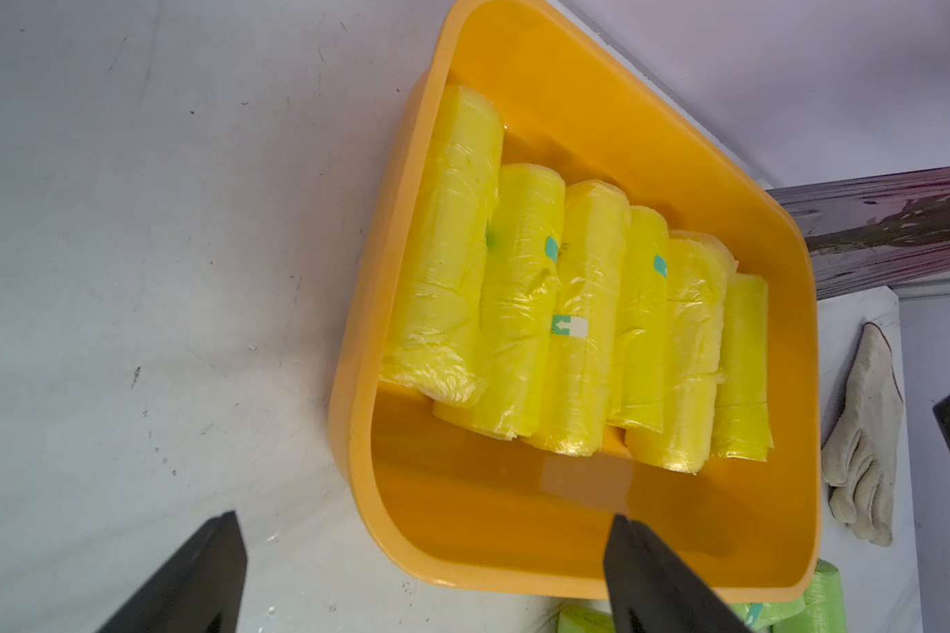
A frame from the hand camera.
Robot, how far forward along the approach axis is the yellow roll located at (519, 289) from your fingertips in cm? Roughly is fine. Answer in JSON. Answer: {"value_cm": 14}
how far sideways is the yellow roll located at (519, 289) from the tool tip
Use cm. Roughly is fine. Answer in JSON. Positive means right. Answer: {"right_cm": 4}
